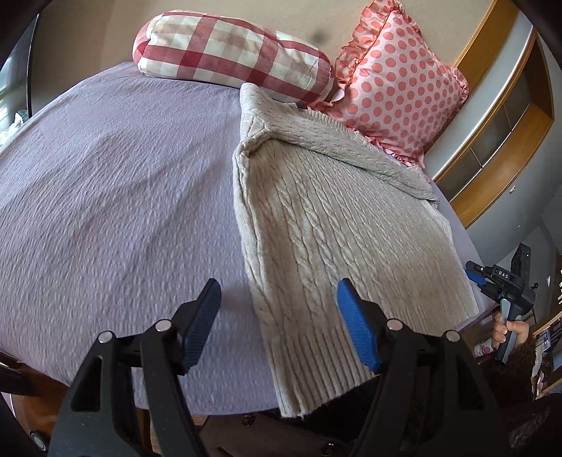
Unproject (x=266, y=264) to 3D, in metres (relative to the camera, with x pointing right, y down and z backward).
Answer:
(-0.008, 0.022, -0.136)

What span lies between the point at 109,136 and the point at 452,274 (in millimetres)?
522

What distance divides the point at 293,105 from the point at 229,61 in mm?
164

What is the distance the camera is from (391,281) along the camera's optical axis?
0.193m

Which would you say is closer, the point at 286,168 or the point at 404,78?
the point at 286,168

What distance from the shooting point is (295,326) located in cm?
12.5

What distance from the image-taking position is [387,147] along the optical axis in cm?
56.4

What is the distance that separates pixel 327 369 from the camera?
4.51 inches

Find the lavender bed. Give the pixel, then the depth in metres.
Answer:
(115,196), 0.123 metres

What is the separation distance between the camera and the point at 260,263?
13.5 centimetres

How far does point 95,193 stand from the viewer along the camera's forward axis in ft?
0.379

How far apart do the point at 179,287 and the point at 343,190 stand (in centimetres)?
21.8

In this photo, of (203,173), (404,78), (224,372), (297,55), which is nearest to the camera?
(224,372)

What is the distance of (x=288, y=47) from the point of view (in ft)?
1.078

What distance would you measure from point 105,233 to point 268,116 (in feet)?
0.828

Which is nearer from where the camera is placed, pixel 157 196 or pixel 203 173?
pixel 157 196

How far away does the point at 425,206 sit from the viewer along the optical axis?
405 millimetres

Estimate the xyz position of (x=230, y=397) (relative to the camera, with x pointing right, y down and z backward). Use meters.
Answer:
(-0.026, 0.088, -0.087)
